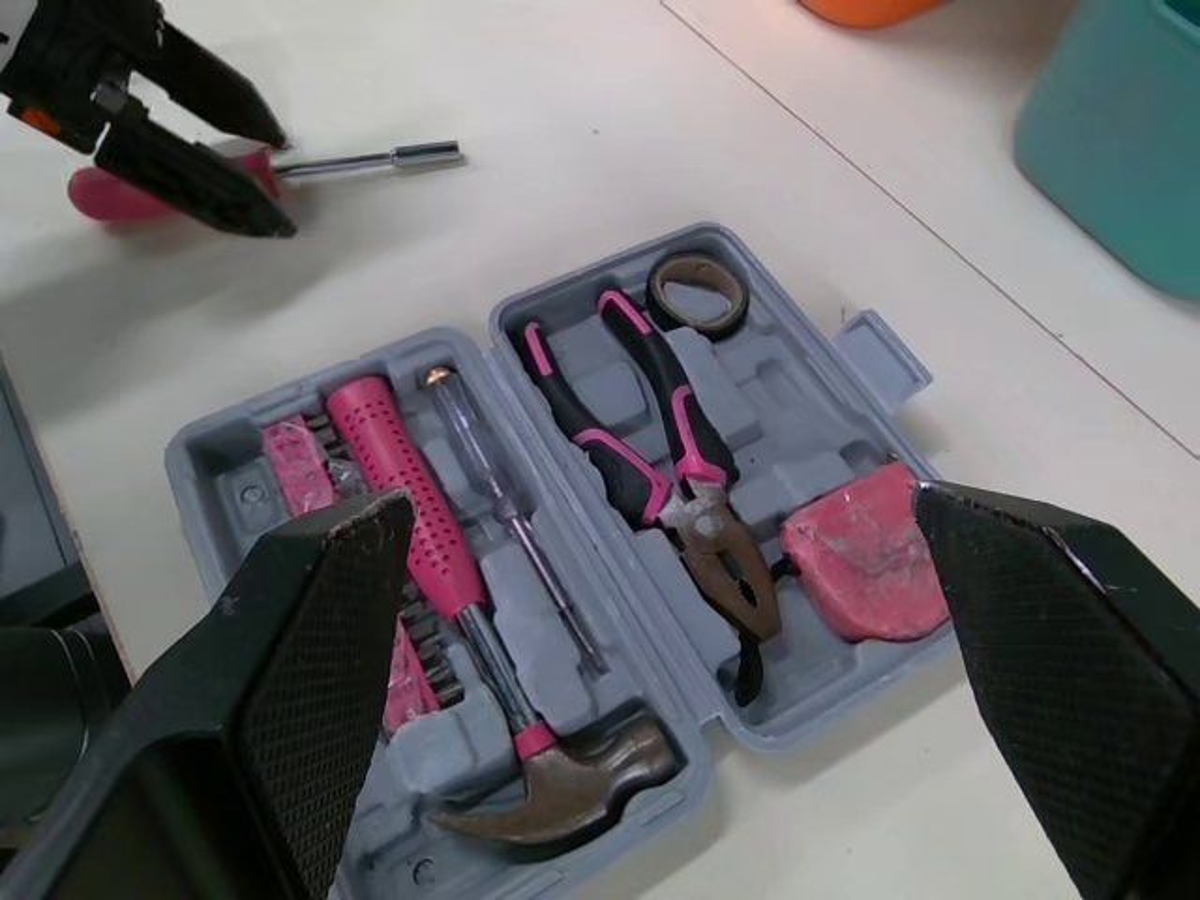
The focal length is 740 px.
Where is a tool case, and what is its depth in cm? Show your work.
Pixel: (801, 404)
Edge pixels: (498, 307), (696, 807)
Span in pixels = √((696 - 498)² + (807 - 307)²) = 538 px
True span ≈ 19.6 cm
Depth = focal length × true span / span in pixels = 740 × 19.6 / 538 = 27.0 cm
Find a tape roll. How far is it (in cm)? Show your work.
Pixel: (689, 272)
Edge pixels: (650, 284), (748, 307)
Span in pixels = √((748 - 650)² + (307 - 284)²) = 101 px
True span ≈ 4.3 cm
Depth = focal length × true span / span in pixels = 740 × 4.3 / 101 = 31.5 cm
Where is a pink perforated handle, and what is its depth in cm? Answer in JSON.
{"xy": [364, 413], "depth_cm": 27.5}
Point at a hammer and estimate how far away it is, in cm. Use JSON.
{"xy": [576, 792], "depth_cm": 21.9}
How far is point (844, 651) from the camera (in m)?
0.249
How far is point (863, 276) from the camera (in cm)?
34.1
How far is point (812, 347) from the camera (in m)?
0.303
